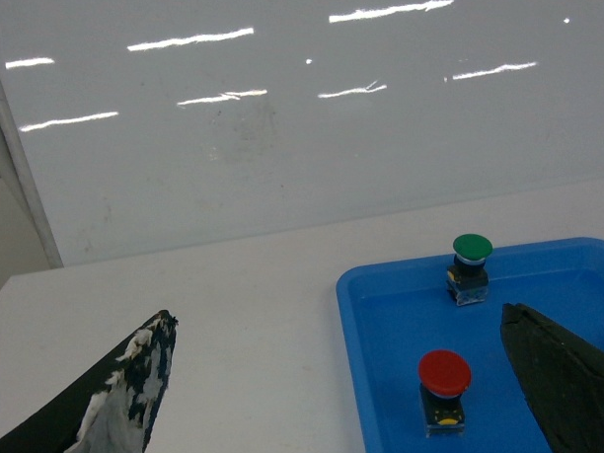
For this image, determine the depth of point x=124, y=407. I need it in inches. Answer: 3in
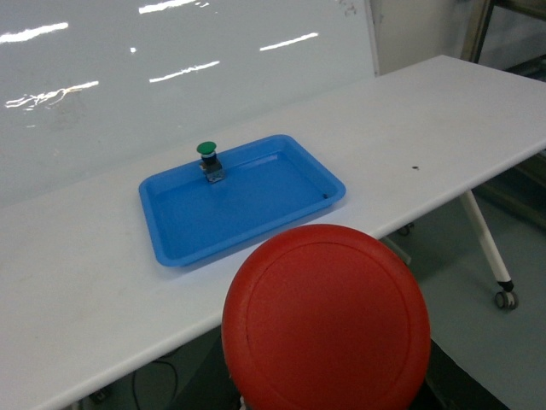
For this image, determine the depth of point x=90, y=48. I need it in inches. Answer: 28in
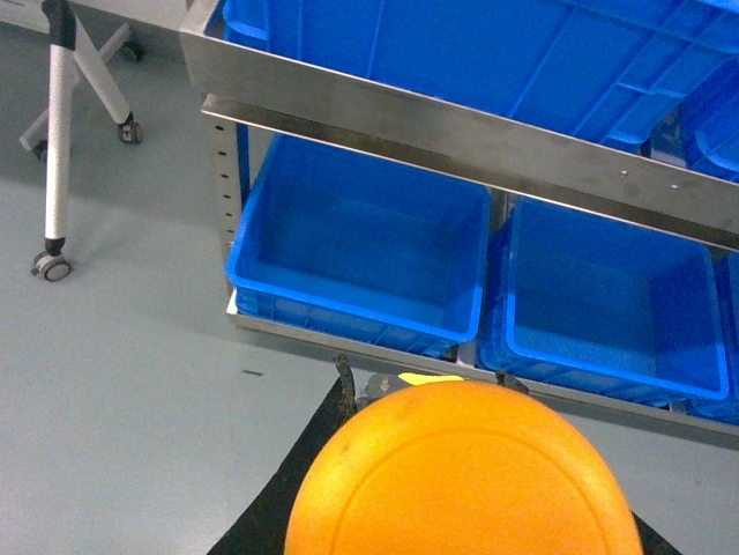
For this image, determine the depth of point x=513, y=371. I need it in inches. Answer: 34in
